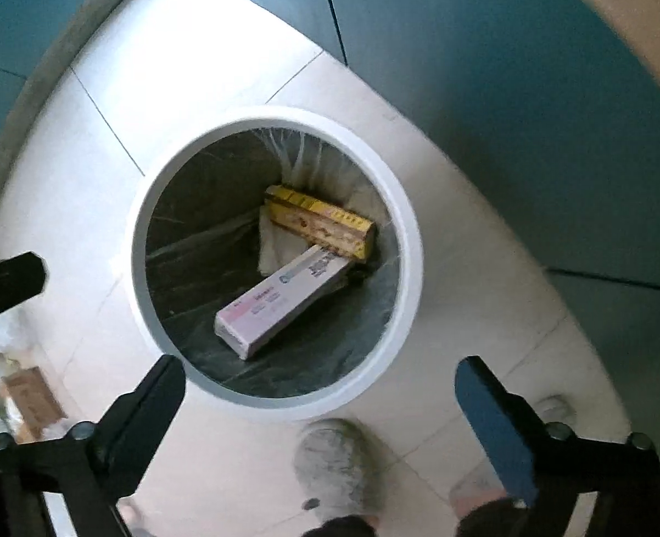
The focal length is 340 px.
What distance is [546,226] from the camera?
10.66 inches

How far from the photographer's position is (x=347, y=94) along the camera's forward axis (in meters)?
0.413

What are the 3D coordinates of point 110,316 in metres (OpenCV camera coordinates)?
(-0.406, 0.091, 0.528)

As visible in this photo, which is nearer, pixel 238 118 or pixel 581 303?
pixel 238 118

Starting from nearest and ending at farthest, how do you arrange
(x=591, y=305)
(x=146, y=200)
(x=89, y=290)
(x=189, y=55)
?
(x=146, y=200) → (x=591, y=305) → (x=189, y=55) → (x=89, y=290)

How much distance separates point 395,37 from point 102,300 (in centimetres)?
62.0

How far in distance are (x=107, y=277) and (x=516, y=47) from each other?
2.132ft

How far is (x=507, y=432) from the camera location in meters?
0.073

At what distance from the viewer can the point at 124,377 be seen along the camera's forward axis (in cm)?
53.2

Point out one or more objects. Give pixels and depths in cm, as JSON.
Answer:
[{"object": "pink-and-white box", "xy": [284, 300], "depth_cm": 30.4}, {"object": "yellow box", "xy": [322, 220], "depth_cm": 32.6}]

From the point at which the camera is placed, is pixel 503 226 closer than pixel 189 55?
Yes

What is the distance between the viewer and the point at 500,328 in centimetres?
39.8

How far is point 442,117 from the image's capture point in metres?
0.287

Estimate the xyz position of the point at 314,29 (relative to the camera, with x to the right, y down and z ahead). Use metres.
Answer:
(-0.016, -0.289, 0.335)

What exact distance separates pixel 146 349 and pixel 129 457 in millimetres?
531

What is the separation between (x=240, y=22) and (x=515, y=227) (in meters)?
0.510

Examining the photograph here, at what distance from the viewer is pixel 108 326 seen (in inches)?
20.85

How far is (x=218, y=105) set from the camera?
45.5 cm
